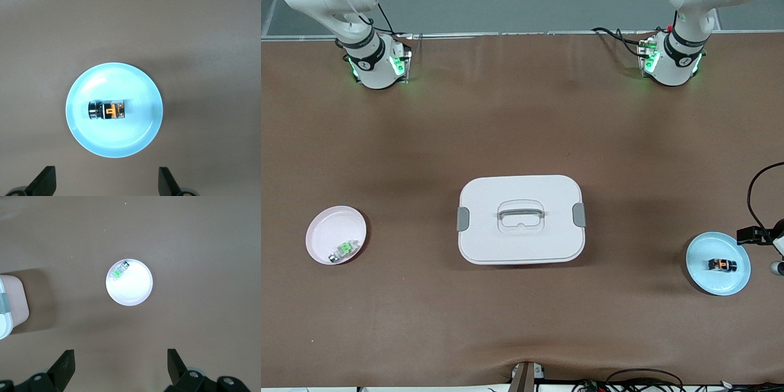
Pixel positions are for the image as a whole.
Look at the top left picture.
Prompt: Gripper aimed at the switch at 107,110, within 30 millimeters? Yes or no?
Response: No

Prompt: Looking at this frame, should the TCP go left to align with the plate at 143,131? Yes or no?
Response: No

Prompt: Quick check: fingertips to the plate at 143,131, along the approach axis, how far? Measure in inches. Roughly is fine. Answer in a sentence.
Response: Ignoring sideways offset, the plate at 143,131 is ahead of the fingertips along the gripper's axis by 7 inches.

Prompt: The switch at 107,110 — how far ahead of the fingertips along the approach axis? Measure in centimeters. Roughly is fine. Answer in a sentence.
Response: The forward distance from the fingertips along the gripper's axis to the switch at 107,110 is 15 centimeters.

